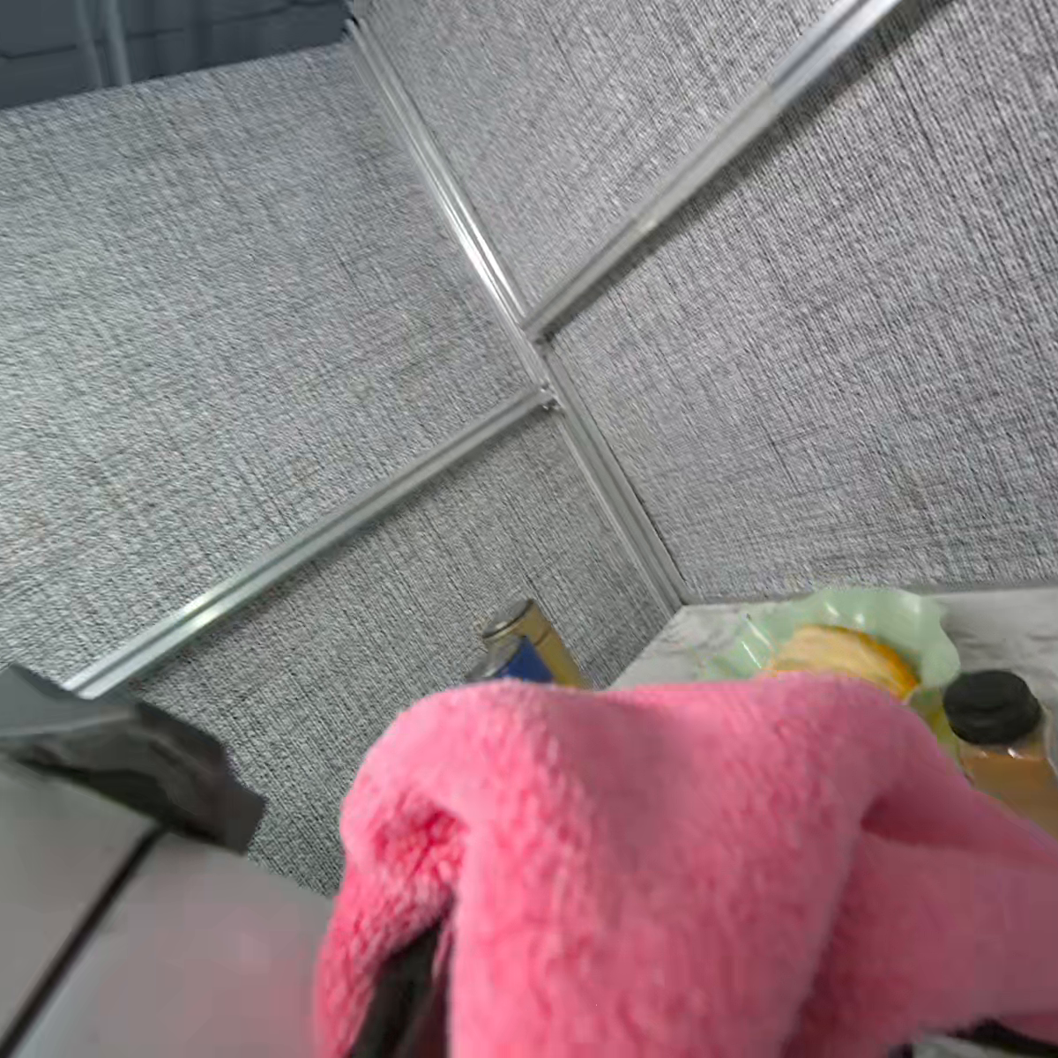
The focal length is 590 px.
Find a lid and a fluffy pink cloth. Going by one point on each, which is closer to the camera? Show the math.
Lid: pixel (994, 711), depth ≈ 31.5 cm
Fluffy pink cloth: pixel (717, 868), depth ≈ 6.0 cm
Comparison: 6.0 < 31.5
Answer: fluffy pink cloth
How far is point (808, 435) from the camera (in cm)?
67.5
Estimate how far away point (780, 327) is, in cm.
63.6
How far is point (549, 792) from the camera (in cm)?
6.2
